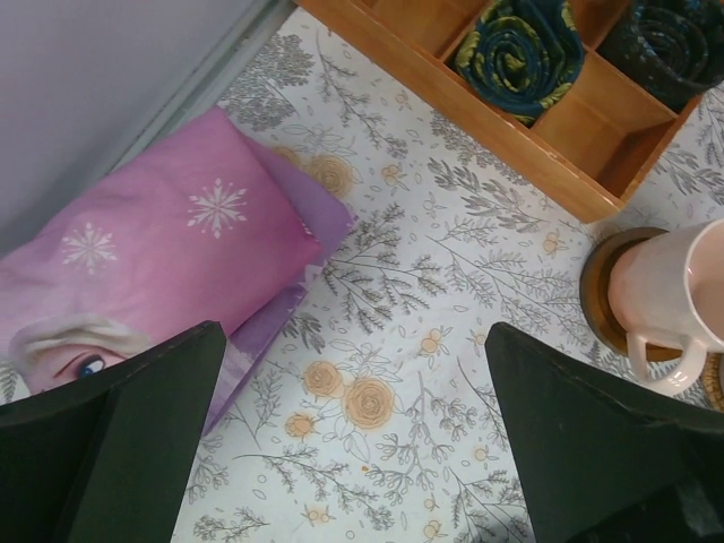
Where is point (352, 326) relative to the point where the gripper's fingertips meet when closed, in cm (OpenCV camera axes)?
(-0.6, 2.0, 19.7)

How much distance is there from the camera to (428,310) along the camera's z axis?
13.81 inches

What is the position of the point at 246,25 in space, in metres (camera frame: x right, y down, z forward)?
(-0.102, -0.217, 0.374)

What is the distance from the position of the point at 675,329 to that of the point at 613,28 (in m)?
0.225

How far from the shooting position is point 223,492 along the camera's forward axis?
32.7 centimetres

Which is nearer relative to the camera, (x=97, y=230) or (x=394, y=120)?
(x=97, y=230)

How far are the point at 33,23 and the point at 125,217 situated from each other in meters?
0.117

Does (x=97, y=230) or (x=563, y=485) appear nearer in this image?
(x=563, y=485)

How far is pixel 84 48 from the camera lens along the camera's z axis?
278mm

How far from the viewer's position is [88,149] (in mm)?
337

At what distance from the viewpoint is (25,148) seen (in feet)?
0.948

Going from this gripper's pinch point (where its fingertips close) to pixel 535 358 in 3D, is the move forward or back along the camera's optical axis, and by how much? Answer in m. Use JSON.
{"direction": "back", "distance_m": 0.039}

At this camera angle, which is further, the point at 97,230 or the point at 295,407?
the point at 295,407

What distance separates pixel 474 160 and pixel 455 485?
10.30 inches

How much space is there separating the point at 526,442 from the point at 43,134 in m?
0.345

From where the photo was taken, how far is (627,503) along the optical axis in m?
0.072

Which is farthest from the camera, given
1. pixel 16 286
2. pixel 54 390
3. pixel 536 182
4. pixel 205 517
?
pixel 536 182

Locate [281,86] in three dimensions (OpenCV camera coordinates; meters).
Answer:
(-0.069, -0.159, 0.363)

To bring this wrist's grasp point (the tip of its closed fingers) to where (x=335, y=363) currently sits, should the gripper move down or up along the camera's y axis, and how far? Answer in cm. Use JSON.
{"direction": "down", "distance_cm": 4.8}

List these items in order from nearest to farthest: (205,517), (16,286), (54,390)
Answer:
(54,390), (16,286), (205,517)

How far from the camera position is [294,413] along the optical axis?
1.103 ft

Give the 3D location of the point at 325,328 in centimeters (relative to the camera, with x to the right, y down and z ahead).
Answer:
(-3.1, 4.0, 34.4)

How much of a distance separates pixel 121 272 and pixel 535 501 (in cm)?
28.5

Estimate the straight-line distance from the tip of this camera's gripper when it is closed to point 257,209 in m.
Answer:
0.180

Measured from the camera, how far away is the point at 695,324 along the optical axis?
265mm

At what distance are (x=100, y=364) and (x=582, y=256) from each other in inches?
14.78

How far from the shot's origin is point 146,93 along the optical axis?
1.149 feet
